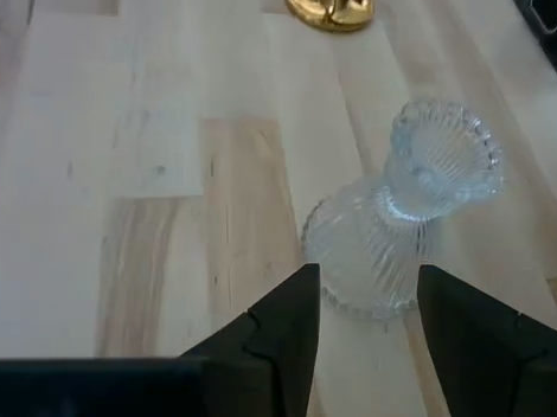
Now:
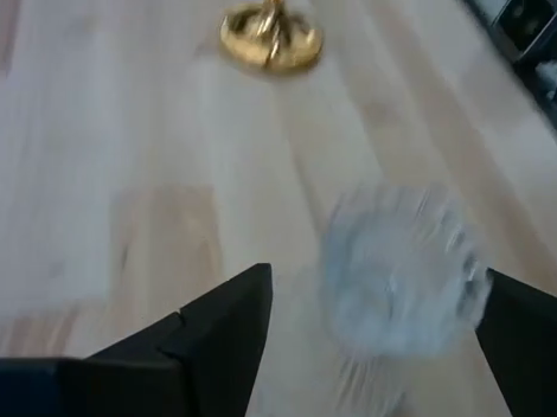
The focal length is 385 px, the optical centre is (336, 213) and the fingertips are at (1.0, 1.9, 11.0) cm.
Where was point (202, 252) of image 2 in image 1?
[271, 173]
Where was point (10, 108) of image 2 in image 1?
[119, 44]
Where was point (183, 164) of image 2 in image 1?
[254, 99]
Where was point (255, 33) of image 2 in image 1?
out of view
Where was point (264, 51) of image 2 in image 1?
[324, 8]
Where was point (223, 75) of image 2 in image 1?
[287, 26]
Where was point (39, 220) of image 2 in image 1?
[146, 134]
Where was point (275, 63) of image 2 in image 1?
[331, 19]
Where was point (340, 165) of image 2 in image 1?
[384, 112]
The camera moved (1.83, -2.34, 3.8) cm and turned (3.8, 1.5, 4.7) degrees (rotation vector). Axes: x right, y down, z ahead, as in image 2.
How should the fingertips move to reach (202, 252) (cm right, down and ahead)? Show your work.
Match in image 1: (271, 173)
Lens distortion: small
With the camera's turn undone = (271, 173) rotated by (-3.8, -1.5, -4.7) degrees = (259, 204)
Disparity in x = 259 - 202 = 57 px
Pixels from centre = 259 - 336 = -77 px
Depth = (focal length · move right - pixels from centre · move ahead) / disparity = (385 · 1.83 - (-77) · 3.8) / 57 = (704.55 - (-292.6)) / 57 = 997.15 / 57 = 17.5 cm
Right of the camera = (x - centre x) · depth / focal length = (202 - 336) · 17.5 / 385 = -6.1 cm
Down from the camera = (y - centre y) · depth / focal length = (252 - 213) · 17.5 / 385 = 1.8 cm
From the fingertips = (right, down, depth) - fingertips = (-6.1, 1.8, 17.5) - (1.0, 1.9, 11.0) = (-7.1, -0.1, 6.5) cm
Between the fingers? no
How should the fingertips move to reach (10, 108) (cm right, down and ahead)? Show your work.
Match in image 1: (119, 44)
Lens distortion: small
With the camera's turn undone = (119, 44) rotated by (-3.8, -1.5, -4.7) degrees = (99, 90)
Disparity in x = 99 - 10 = 89 px
Pixels from centre = 99 - 336 = -237 px
Depth = (focal length · move right - pixels from centre · move ahead) / disparity = (385 · 1.83 - (-237) · 3.8) / 89 = (704.55 - (-900.6)) / 89 = 1605.15 / 89 = 18.0 cm
Right of the camera ≈ -15.5 cm
Down from the camera ≈ -5.0 cm
From the fingertips = (right, down, depth) - fingertips = (-15.5, -5.0, 18.0) - (1.0, 1.9, 11.0) = (-16.5, -6.9, 7.0) cm
Between the fingers? no
